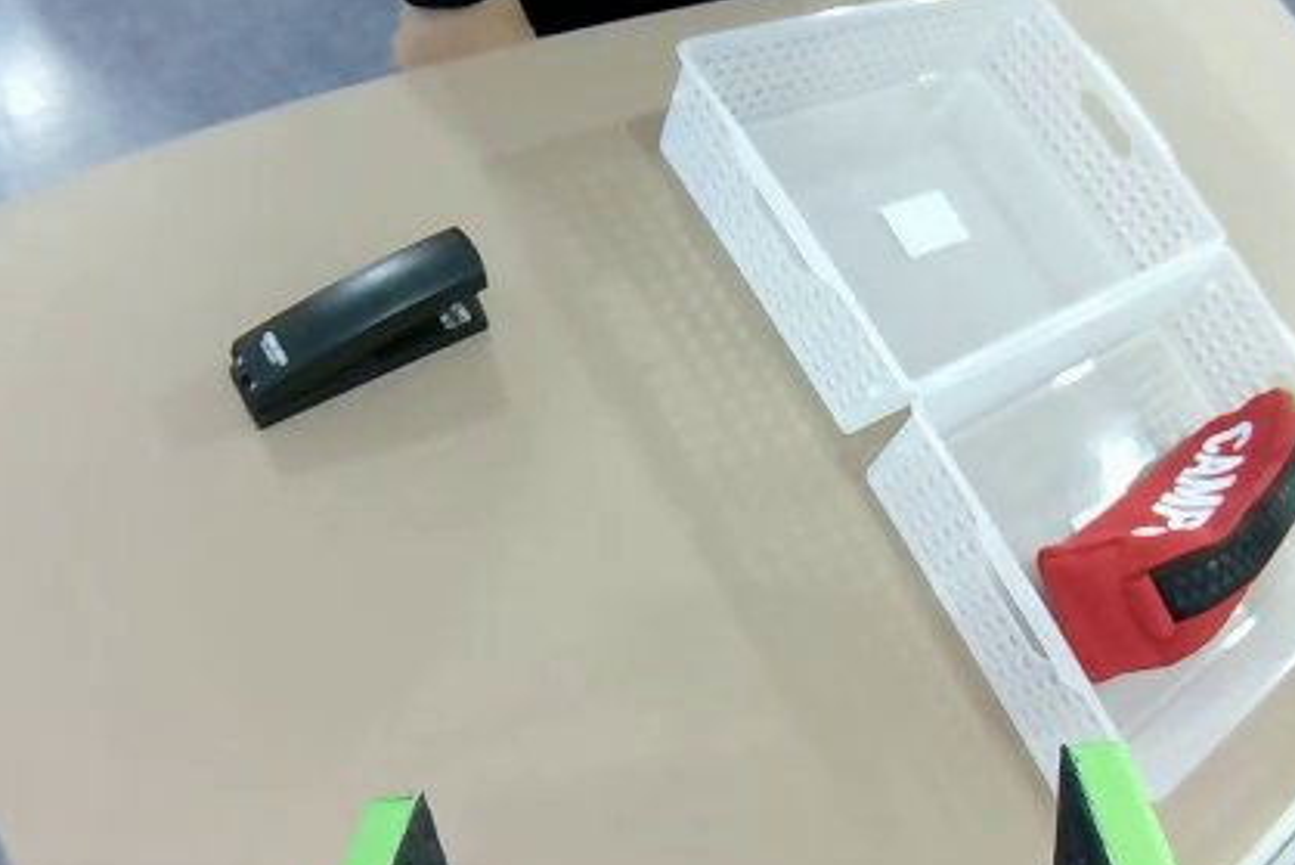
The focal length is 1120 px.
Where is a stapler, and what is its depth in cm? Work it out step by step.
Location: (360, 327)
Edge pixels: (233, 383), (485, 270)
Apparent span = sqrt((485 - 233)^2 + (383 - 270)^2) = 276 px
Real span: about 11.9 cm
Depth = focal length * real span / apparent span = 1120 * 11.9 / 276 = 48.3 cm
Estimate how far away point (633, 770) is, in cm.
46.9
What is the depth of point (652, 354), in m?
0.550
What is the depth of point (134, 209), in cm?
49.8
